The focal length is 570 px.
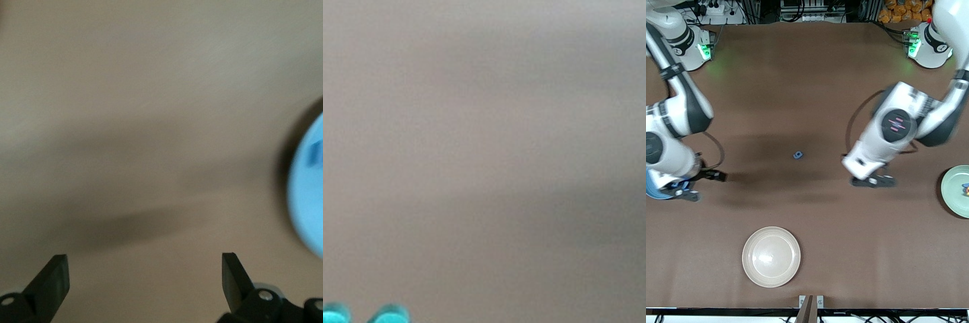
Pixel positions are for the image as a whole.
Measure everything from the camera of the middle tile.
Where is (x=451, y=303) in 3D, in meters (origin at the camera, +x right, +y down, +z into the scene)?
(-0.020, 0.084, 0.334)

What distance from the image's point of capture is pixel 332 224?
30.7cm

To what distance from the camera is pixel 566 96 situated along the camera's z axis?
31.8 centimetres

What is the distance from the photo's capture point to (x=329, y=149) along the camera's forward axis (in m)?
0.297

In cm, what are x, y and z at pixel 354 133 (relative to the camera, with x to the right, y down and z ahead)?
(-7.0, -1.5, 29.8)

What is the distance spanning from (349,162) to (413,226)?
5.2 centimetres

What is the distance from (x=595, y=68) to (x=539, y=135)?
4.7cm

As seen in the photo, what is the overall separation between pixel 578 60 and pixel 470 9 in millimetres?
65

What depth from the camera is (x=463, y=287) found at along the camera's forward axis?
13.10 inches

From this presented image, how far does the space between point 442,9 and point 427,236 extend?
125mm

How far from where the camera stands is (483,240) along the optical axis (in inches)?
12.92

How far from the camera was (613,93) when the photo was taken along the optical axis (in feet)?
1.059

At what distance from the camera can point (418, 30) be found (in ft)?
0.958

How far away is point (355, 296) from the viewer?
0.321 metres

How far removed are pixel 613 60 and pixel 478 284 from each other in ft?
0.482

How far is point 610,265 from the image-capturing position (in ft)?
1.143

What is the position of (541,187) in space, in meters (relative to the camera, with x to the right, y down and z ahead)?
(0.031, 0.014, 0.327)
